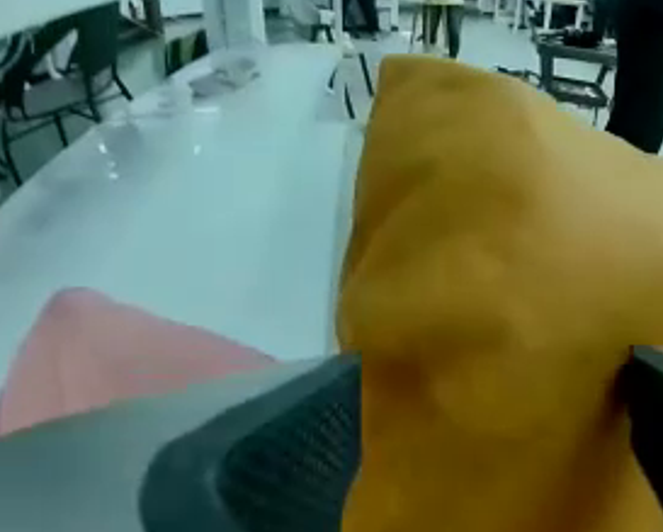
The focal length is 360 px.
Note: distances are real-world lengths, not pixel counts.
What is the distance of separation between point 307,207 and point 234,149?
0.937ft

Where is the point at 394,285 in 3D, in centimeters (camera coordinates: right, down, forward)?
(1.8, 0.6, 11.1)

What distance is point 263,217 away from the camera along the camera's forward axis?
0.621 meters

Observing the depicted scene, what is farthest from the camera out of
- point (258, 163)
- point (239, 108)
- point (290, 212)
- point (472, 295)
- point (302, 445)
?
point (239, 108)

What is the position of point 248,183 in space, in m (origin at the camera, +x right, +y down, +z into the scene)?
(-0.153, -0.144, 0.700)

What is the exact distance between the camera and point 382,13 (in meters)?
4.021

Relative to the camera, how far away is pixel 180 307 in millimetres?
498

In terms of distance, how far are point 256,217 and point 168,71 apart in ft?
4.760

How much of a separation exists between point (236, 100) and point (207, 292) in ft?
2.405

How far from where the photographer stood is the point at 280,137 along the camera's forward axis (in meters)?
0.840

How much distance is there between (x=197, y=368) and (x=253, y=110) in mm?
906

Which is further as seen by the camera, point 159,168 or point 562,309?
point 159,168

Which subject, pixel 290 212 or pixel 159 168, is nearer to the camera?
pixel 290 212

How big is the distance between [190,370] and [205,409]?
0.450 feet

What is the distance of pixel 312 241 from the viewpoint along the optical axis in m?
0.568

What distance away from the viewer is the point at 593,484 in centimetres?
8.3

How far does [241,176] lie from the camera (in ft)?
2.377

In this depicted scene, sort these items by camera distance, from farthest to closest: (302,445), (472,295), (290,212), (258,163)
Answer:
(258,163) > (290,212) > (472,295) > (302,445)

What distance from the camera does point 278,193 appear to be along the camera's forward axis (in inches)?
26.45

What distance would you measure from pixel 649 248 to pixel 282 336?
40.8 cm

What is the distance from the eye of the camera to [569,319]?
3.28 inches

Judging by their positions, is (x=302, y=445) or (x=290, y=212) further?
(x=290, y=212)

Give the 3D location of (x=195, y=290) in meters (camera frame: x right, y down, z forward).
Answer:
(-0.176, 0.034, 0.519)
